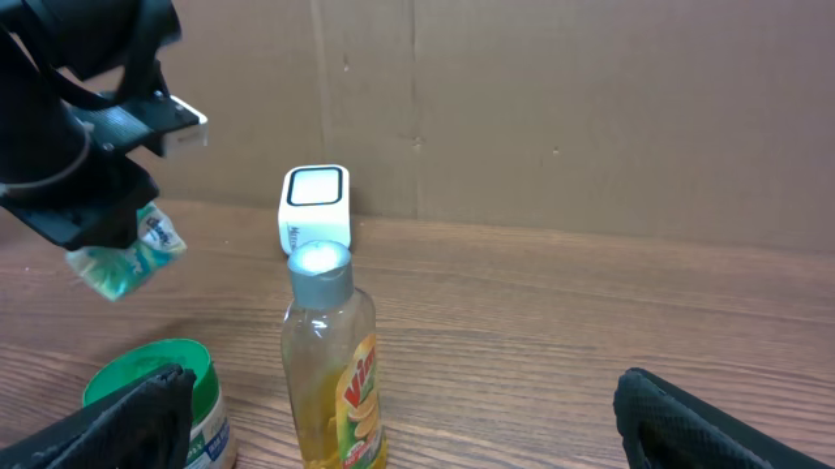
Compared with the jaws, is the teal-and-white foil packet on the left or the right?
From what I can see, left.
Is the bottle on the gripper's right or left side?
Left, I think.
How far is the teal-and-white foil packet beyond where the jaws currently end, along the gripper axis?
0.220 metres forward.
